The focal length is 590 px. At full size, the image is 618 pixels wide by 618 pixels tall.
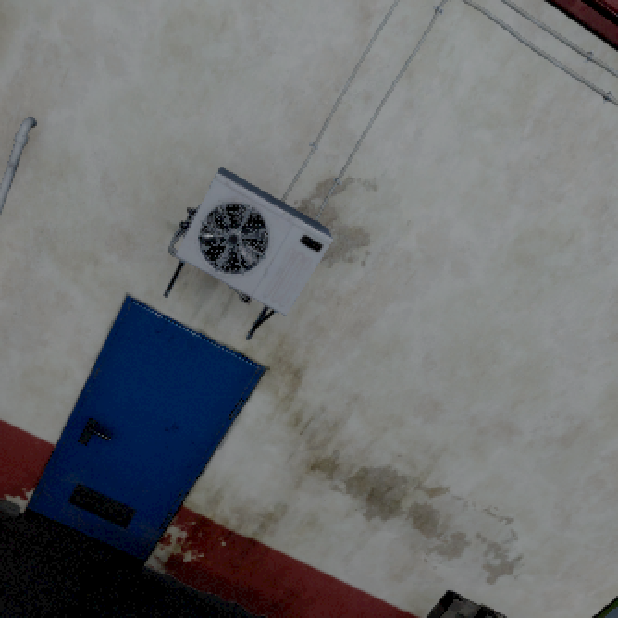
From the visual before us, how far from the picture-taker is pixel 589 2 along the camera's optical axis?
3.77m

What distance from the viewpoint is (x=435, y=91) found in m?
3.88

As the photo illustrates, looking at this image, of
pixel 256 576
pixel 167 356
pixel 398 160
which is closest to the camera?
pixel 398 160

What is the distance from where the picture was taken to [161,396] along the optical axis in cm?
437

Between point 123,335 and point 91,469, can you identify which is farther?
point 91,469

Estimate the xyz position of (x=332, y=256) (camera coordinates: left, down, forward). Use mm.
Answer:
(-125, -318, 4107)

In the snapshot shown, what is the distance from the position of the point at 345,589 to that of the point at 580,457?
2139mm

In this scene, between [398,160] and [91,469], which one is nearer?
[398,160]

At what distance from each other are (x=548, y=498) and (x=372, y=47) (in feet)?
11.4

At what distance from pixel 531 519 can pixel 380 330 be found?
2.08 metres

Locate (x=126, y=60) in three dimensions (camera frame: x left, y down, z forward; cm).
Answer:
(110, -144, 366)

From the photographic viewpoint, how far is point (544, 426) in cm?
462

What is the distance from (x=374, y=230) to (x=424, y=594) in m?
3.18

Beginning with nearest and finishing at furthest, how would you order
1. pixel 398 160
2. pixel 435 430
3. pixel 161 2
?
pixel 161 2
pixel 398 160
pixel 435 430

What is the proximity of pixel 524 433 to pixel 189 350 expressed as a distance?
2.56 metres

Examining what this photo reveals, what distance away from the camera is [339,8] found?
3.71 metres

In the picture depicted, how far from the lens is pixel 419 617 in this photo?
5.11m

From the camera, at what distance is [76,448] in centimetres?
445

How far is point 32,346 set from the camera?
4099 millimetres

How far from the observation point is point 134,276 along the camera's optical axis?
402 cm

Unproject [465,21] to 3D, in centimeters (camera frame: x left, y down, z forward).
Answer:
(-81, -154, 379)

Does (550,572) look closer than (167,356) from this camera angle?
No

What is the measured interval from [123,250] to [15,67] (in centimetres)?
122
